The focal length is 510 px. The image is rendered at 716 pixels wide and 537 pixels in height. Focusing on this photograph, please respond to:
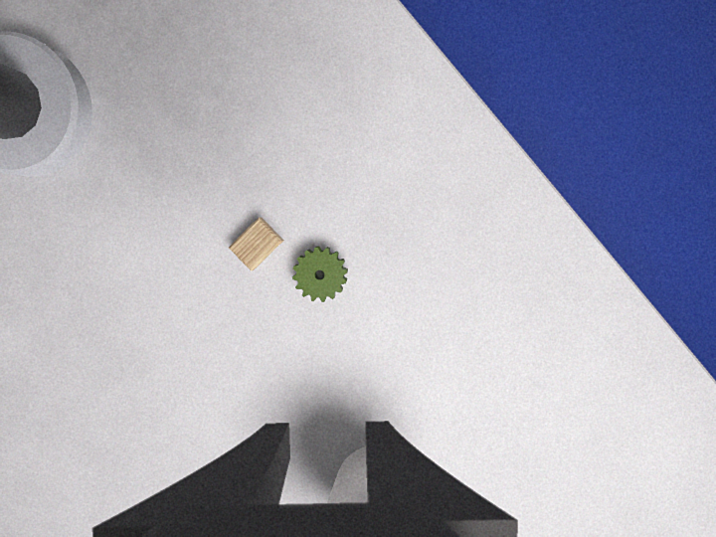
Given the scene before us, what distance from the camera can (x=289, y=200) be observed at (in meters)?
0.350

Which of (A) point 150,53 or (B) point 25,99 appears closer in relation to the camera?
(B) point 25,99

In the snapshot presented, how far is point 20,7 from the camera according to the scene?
13.35 inches

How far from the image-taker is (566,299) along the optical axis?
0.354 m

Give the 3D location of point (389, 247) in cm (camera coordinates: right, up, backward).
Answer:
(2.2, 1.5, -35.2)

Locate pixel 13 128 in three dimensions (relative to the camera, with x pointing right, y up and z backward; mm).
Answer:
(-212, 86, -314)

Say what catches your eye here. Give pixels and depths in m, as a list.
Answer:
- gear [311,277]: 0.341 m
- block [256,244]: 0.341 m

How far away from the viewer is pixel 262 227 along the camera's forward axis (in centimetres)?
34.0

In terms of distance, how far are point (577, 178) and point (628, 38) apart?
0.272m

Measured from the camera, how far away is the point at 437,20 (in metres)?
0.959

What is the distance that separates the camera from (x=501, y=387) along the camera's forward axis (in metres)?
0.361

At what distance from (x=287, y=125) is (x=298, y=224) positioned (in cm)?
6.7

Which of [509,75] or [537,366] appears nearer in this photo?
[537,366]

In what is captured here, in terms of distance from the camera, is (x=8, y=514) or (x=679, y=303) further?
(x=679, y=303)

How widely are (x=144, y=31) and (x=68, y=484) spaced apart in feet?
1.071

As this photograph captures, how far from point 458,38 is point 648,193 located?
1.547 feet

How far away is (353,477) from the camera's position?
0.318m

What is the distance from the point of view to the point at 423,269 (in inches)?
13.91
